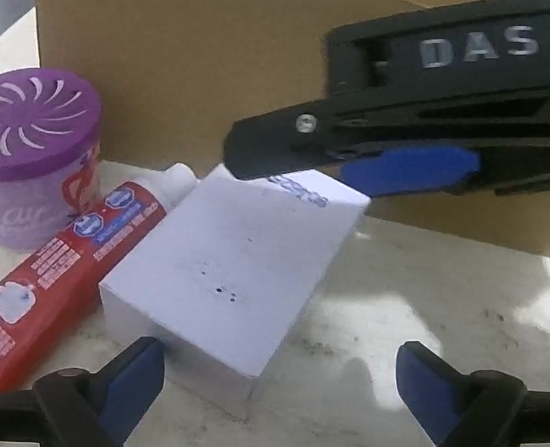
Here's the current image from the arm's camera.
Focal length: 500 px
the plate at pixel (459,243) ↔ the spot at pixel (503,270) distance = Not found
red toothpaste tube in view = True
the pale table at pixel (448,313) ↔ the spot at pixel (71,401) distance = 18 cm
purple air-freshener pot position in the image = (24,151)
sensor-to-spot at pixel (211,56) distance = 20 cm
the spot at pixel (418,66) z distance from camera = 8 cm
